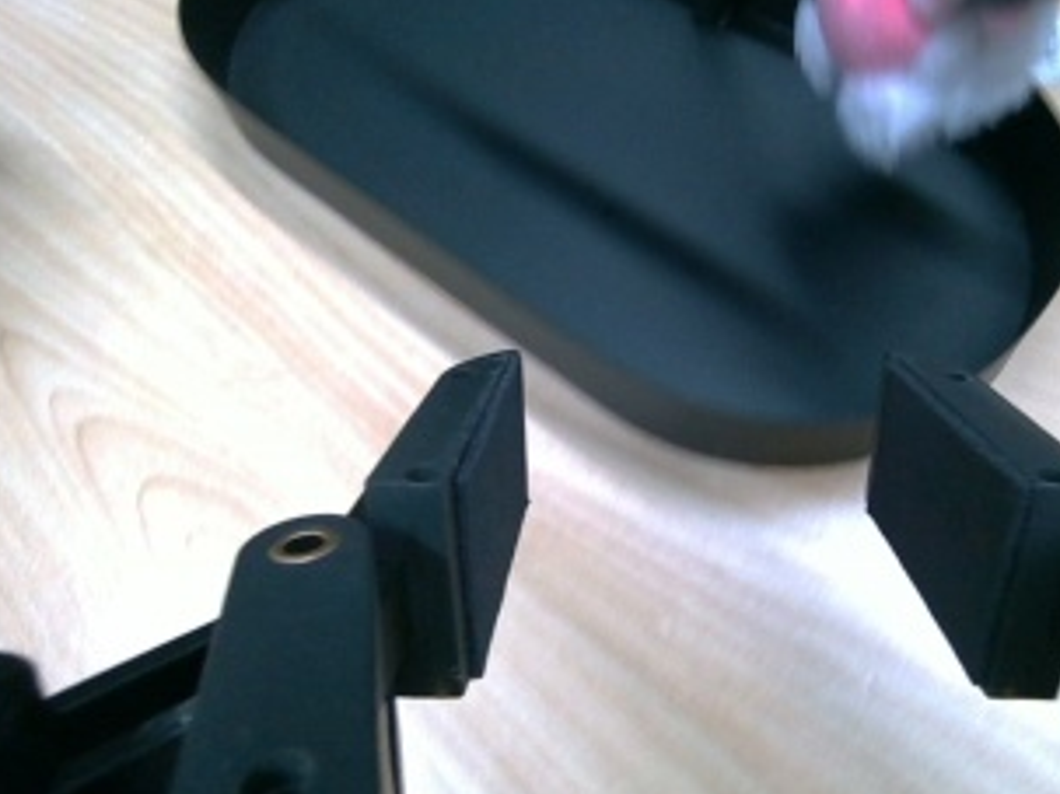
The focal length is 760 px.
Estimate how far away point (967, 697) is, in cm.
16.7
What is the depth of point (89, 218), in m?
0.243
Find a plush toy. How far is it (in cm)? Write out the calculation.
Pixel: (921, 61)
Edges: (802, 68), (1033, 68)
Size in pixels = 1033 − 802 = 231 px
True size ≈ 5.3 cm
Distance = focal length × true size ÷ size in pixels = 760 × 5.3 ÷ 231 = 17.4 cm
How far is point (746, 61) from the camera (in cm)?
25.9
